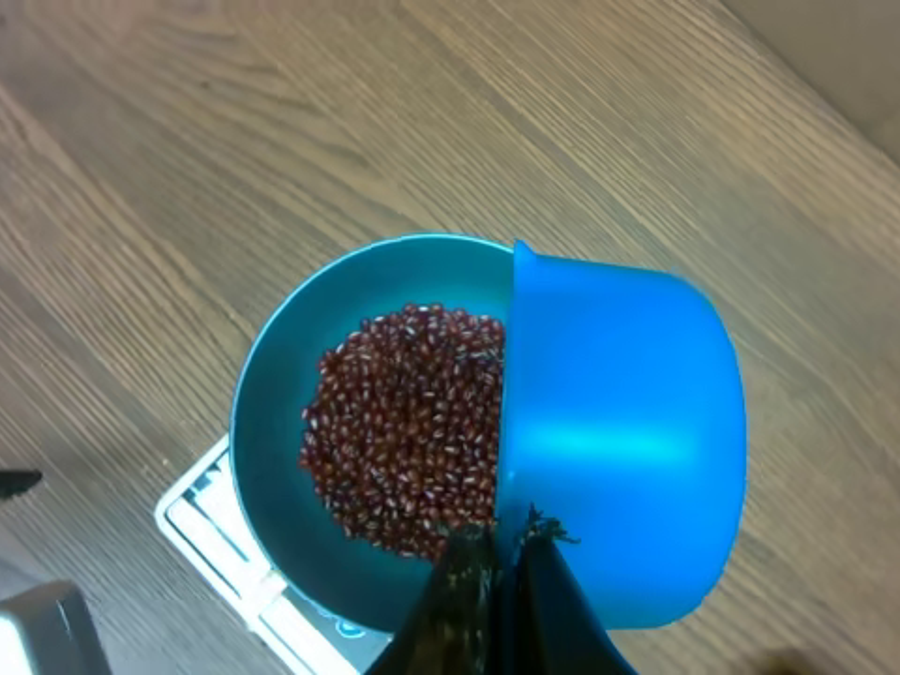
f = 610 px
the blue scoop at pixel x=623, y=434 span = 2.6 in
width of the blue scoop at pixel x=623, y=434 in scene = 1.6 in
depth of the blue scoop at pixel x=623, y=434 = 3.8 in
